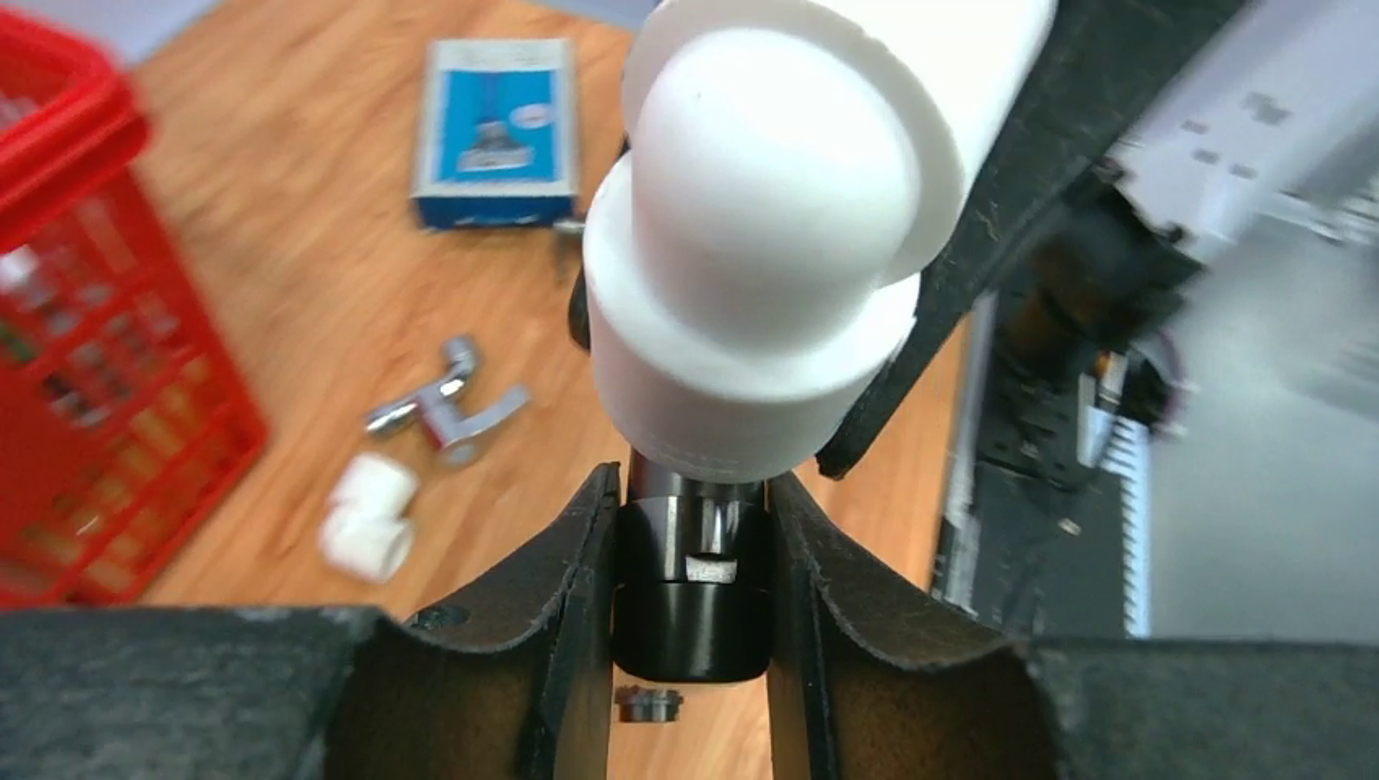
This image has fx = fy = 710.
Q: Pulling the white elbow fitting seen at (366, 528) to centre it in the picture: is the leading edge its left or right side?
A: right
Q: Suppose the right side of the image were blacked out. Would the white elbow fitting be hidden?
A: no
